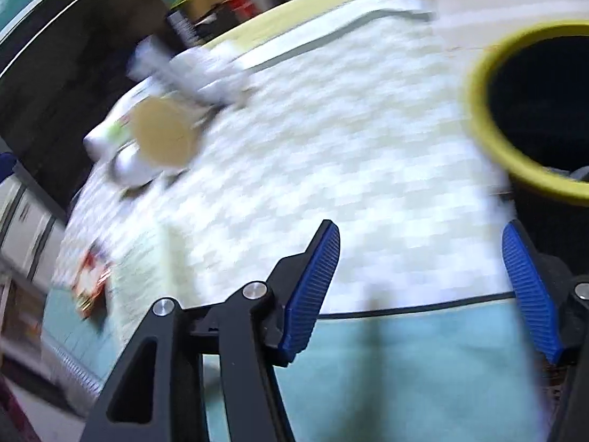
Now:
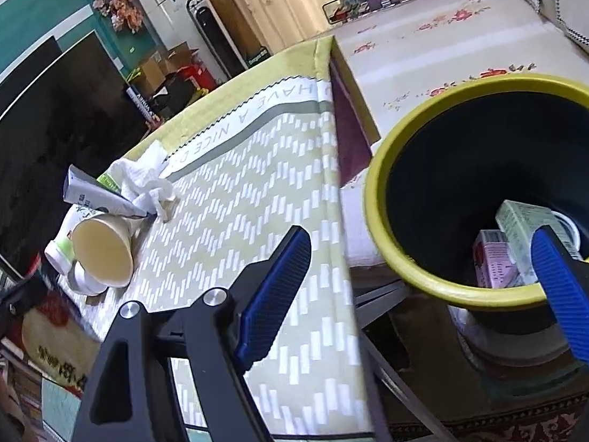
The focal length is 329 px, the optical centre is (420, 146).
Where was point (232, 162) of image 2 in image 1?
[324, 56]
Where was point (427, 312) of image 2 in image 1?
hidden
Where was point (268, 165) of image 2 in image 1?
[371, 57]
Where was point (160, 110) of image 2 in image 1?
[203, 36]
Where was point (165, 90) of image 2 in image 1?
[210, 19]
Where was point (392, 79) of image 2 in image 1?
[449, 29]
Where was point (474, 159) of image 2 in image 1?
[552, 93]
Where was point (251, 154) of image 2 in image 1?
[348, 49]
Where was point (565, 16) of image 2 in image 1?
out of view
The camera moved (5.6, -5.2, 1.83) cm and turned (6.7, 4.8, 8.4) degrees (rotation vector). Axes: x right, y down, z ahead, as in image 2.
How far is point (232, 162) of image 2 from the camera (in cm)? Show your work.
Match in image 1: (324, 56)
Lens distortion: too large to triangulate
Depth ~ 28.6 cm
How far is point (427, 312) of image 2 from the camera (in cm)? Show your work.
Match in image 1: hidden, so can't triangulate
Depth ~ 79.2 cm
